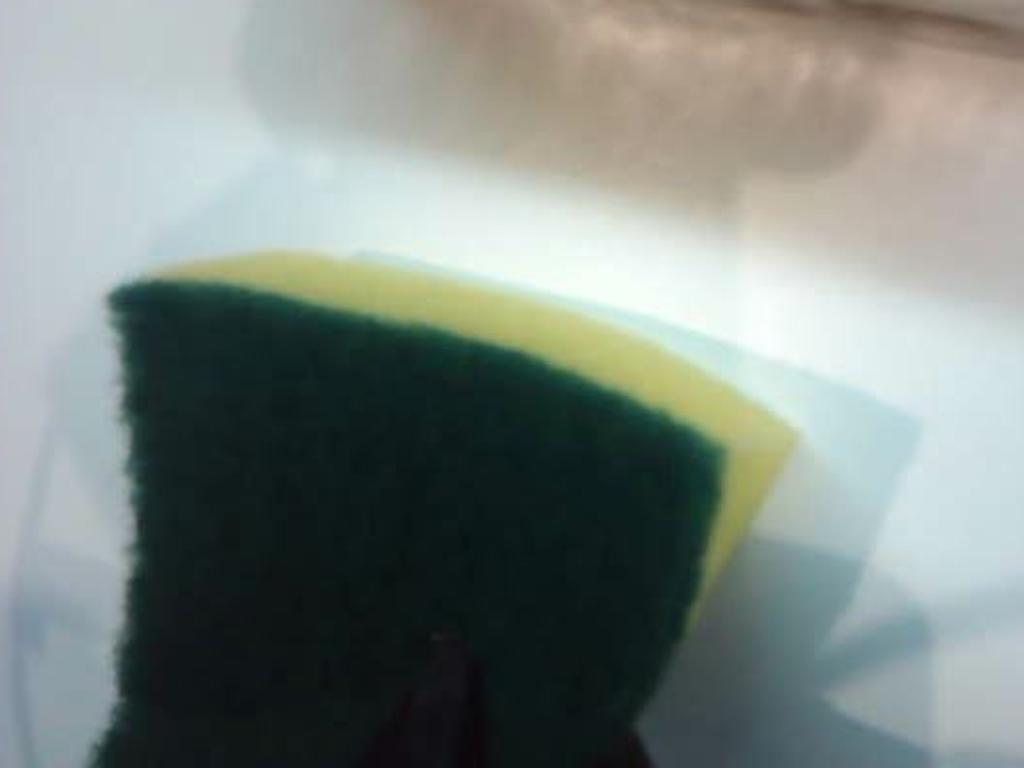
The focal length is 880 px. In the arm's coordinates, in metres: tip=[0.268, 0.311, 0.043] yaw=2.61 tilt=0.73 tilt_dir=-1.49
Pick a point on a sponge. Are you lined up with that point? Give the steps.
Sponge: pixel (388, 458)
Spot straight below the gripper: (550, 628)
Error right in the image ≈ -0.023 m
Error up in the image ≈ 0.017 m
Image right, in the arm's axes = (cos(yaw), sin(yaw)) = (cos(2.61), sin(2.61)) = (-0.862, 0.507)
Image up, in the arm's axes = (-sin(yaw), cos(yaw)) = (-0.507, -0.862)
Move = error right × image right + error up × image up = -0.023 × (-0.862, 0.507) + 0.017 × (-0.507, -0.862) = (0.011, -0.026) m
Goal = tip + move = (0.268, 0.311) + (0.011, -0.026) = (0.279, 0.285) m
Distance to move = √(0.011² + (-0.026)²) = 0.028 m
Lined up (within 0.02 m)? 0.028 ≥ 0.02, so no
